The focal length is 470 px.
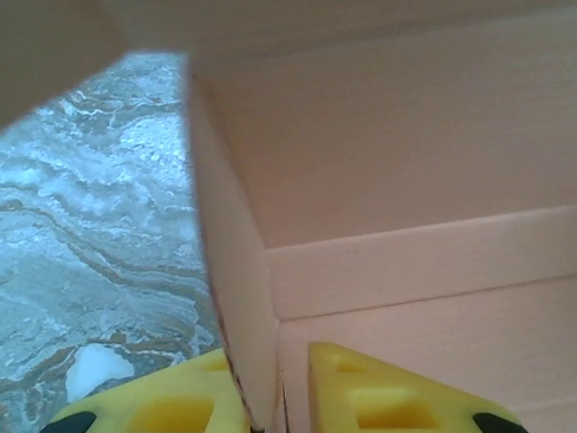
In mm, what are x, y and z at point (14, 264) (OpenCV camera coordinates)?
(-108, 19, 180)

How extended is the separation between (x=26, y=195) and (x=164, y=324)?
0.311 feet

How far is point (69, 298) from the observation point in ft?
0.563

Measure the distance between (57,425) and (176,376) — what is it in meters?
0.019

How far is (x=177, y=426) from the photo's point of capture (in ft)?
0.240

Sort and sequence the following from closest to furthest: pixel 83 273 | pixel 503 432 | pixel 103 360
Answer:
1. pixel 503 432
2. pixel 103 360
3. pixel 83 273

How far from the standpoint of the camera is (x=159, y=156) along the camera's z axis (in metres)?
0.221

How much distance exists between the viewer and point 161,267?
0.181 metres

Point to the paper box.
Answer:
(426,135)

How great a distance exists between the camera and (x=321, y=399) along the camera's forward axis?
0.224ft

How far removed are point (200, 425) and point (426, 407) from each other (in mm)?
34

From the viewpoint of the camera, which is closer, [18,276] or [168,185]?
[18,276]

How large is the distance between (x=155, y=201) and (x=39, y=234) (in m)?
0.049

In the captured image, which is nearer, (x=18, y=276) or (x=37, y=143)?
(x=18, y=276)

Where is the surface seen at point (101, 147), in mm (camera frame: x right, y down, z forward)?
(-92, -34, 224)

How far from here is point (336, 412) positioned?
65 mm

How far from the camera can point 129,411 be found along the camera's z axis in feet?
0.212

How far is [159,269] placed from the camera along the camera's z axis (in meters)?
0.181
